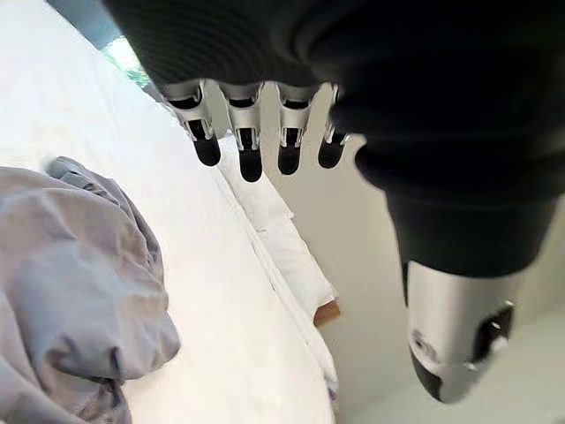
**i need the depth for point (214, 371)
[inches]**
I'd say 16.4 inches.

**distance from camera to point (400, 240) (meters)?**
Looks like 0.079 meters.

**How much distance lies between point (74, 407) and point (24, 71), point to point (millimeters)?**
Close to 464 millimeters.

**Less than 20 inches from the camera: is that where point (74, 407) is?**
yes

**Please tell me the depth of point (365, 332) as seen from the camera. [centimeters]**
It's 139.8 centimeters away.

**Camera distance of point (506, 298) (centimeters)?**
Roughly 7.2 centimeters.

